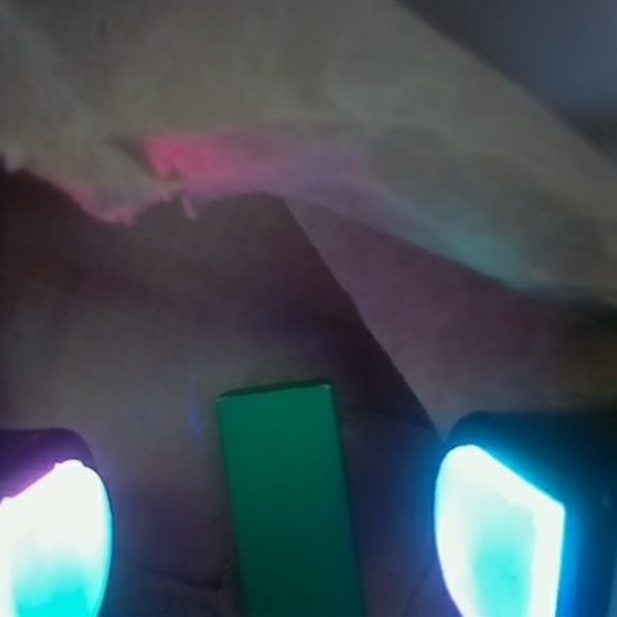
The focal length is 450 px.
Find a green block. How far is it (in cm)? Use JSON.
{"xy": [280, 434], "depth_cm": 10.0}
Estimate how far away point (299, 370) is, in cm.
11.3
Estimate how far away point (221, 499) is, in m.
0.11
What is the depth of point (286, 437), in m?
0.10
